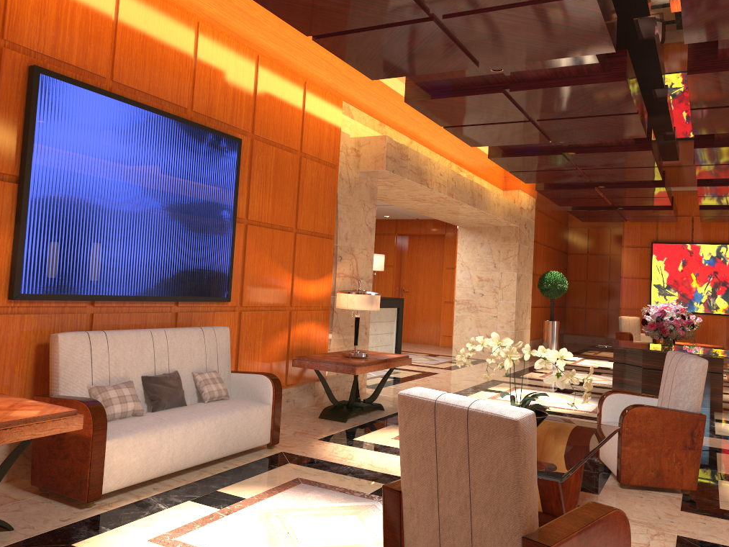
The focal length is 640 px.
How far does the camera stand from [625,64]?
5588 mm

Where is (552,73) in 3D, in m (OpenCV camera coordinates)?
(1.72, -1.83, 5.76)

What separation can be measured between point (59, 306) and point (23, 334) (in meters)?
0.30

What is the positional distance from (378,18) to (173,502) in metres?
3.51

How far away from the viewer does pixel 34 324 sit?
4057mm

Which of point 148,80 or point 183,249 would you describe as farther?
point 183,249

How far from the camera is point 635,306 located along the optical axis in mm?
16249

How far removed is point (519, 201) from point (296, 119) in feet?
24.9

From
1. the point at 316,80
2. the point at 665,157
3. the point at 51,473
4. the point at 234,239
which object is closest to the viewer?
the point at 51,473

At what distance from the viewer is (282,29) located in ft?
20.5

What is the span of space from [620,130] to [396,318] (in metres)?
6.29

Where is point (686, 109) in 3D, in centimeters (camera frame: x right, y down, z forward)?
(468, -238, 918)

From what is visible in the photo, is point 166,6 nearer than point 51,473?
No

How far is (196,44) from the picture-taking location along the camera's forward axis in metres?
5.20

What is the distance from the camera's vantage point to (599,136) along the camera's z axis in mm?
7549

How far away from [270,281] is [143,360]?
6.29 feet

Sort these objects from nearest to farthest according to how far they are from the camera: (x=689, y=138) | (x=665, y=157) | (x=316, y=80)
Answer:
(x=316, y=80)
(x=689, y=138)
(x=665, y=157)

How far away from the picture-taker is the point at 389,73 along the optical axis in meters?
5.73

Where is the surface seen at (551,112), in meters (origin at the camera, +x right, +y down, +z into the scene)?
(1.98, -1.70, 6.68)

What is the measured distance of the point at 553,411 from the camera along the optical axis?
756 centimetres

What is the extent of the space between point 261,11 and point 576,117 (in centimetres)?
349

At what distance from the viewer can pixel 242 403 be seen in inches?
194

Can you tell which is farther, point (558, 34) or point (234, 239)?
point (234, 239)
